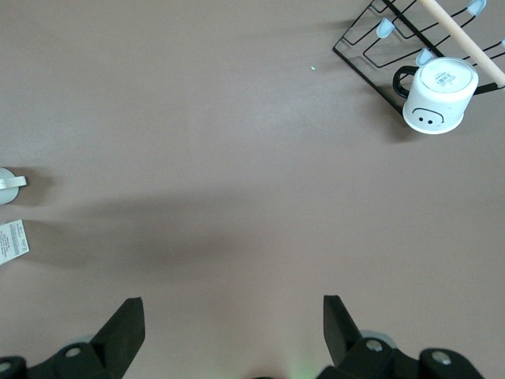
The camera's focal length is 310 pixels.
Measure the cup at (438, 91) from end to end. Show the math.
Physical size: about 12.1 cm
Edges: (430, 60), (448, 131)
Size in pixels = sqrt((448 - 430)^2 + (131 - 60)^2) = 73 px
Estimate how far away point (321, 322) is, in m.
0.68
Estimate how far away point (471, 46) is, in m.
0.45
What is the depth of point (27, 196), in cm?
62.7
